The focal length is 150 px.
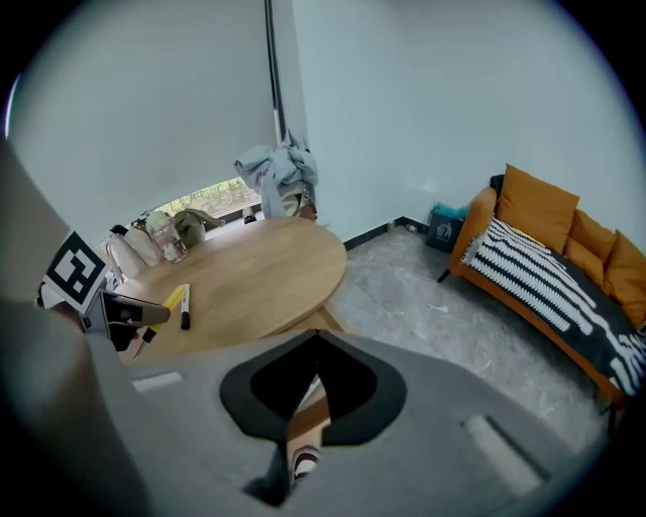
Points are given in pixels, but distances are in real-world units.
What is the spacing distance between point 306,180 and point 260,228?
0.289 m

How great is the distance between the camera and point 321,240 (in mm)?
417

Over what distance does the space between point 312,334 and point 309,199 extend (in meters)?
0.661

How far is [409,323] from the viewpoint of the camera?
0.615m

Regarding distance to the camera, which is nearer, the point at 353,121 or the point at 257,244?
the point at 257,244

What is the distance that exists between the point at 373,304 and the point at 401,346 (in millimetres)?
244

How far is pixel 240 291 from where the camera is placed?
29.3 cm

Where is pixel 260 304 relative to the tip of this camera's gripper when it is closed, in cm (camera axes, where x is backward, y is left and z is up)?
(-15.7, 10.2, -3.8)

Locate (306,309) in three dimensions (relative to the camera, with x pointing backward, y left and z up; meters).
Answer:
(-0.248, 0.023, -0.092)

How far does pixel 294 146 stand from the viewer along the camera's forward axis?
1.908 feet

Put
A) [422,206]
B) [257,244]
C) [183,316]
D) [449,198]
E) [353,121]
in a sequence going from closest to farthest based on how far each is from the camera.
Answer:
[183,316]
[257,244]
[353,121]
[449,198]
[422,206]

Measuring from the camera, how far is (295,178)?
569 mm

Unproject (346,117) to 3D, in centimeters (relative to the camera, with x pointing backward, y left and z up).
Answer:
(-61.4, -13.6, 70.5)

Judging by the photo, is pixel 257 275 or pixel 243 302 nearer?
pixel 243 302

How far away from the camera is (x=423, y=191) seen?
107.6 cm

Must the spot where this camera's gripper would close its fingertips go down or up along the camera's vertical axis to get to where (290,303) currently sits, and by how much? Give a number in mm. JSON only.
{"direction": "down", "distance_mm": 33}

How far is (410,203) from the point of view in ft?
3.990

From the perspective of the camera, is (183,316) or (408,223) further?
(408,223)

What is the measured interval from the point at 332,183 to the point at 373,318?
28.39 inches

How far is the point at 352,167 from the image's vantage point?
78.9 centimetres

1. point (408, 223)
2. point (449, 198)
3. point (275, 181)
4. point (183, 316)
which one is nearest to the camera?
point (183, 316)

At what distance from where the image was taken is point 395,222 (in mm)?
1295

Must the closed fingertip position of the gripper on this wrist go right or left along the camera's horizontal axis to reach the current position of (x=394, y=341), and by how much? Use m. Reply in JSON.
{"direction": "right", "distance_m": 0.323}

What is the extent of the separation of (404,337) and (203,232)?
1034 millimetres

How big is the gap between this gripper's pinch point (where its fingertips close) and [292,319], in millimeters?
143

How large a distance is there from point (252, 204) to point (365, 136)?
784mm

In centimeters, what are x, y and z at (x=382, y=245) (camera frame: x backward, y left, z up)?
(-113.9, -48.5, 7.5)
